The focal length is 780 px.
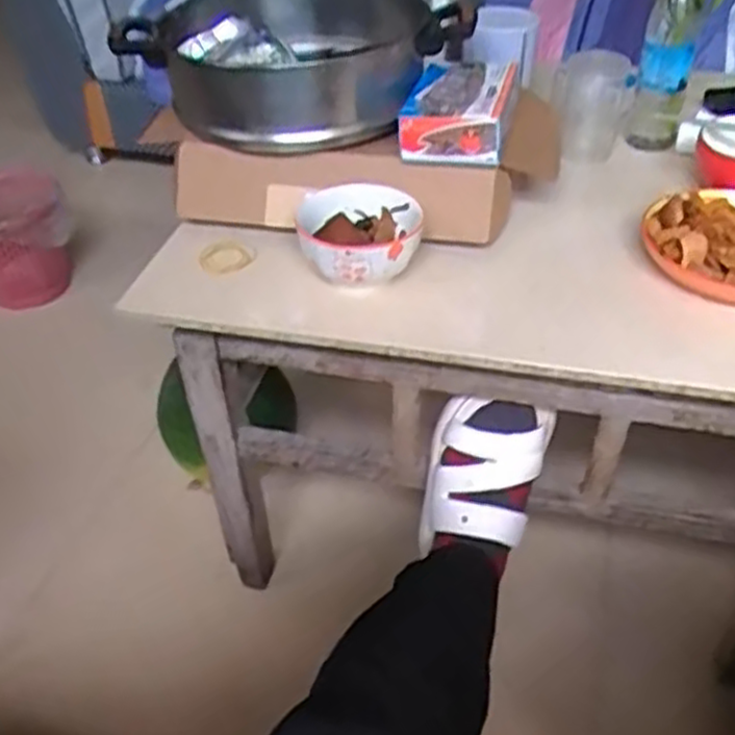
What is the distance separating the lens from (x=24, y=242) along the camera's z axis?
5.283ft

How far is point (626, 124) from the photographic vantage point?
109.1 cm

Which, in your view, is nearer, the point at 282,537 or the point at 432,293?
the point at 432,293

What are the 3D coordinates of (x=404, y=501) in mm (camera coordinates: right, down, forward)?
(60, 218, 1273)

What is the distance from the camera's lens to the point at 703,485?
114.7cm

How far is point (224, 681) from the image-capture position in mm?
1224

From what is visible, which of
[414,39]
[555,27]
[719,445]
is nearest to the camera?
[414,39]

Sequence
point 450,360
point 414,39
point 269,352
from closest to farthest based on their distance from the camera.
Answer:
point 450,360 < point 269,352 < point 414,39

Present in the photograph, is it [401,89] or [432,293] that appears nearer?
[432,293]

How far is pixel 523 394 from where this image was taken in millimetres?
798

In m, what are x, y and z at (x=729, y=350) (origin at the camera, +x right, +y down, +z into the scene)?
(0.363, -0.017, 0.785)

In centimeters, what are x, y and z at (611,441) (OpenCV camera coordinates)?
(25.4, 7.7, 81.3)

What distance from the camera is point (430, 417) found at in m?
0.86

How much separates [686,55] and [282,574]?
960 mm

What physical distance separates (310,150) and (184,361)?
0.935ft

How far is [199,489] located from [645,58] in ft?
3.09

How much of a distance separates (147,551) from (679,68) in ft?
3.64

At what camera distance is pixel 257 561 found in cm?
111.1

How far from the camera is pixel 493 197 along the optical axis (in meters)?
0.86

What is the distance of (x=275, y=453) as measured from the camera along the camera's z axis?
0.97 metres

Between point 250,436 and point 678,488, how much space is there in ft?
2.09

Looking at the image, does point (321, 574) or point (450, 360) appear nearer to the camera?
point (450, 360)

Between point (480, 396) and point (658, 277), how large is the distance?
21.9cm
